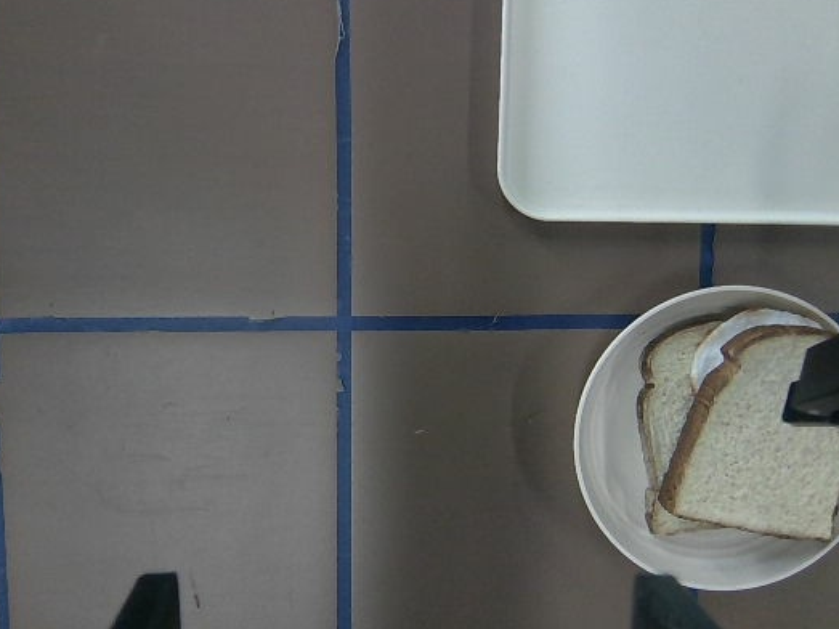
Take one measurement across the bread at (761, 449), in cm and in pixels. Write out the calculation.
Physical size ≈ 13.3 cm
Endpoints: (745, 528), (787, 327)
Size in the image = sqrt((787 - 745)^2 + (528 - 327)^2) = 205 px
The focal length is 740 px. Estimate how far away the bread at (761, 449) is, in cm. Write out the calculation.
Distance = focal length * physical size / size in the image = 740 * 13.3 / 205 = 48.0 cm
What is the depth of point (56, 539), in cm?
51.3
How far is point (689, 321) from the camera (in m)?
0.486
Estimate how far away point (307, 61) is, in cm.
48.4
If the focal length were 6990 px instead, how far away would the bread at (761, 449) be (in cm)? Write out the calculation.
Distance = focal length * physical size / size in the image = 6990 * 13.3 / 205 = 453.5 cm
